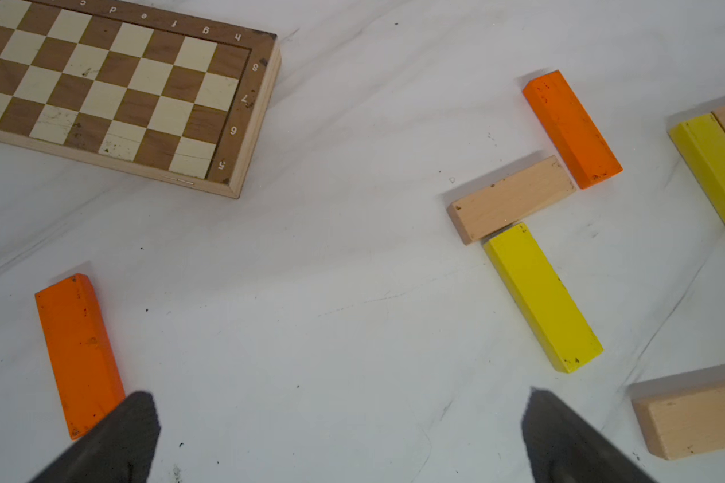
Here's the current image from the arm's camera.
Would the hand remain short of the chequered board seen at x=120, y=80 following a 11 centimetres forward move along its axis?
yes
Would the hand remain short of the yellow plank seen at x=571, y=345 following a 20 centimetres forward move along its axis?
no
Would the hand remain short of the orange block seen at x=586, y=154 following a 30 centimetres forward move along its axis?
no
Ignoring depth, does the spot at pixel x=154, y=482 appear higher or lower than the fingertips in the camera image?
lower
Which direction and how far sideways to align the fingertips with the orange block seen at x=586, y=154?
right by 18.1 centimetres
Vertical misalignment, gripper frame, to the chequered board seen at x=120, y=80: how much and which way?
up by 3.2 centimetres
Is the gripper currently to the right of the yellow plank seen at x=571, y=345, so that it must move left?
no
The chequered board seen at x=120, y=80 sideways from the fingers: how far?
left by 16.2 centimetres
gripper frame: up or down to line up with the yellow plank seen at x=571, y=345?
down
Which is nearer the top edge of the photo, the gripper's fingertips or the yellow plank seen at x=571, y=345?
the yellow plank seen at x=571, y=345
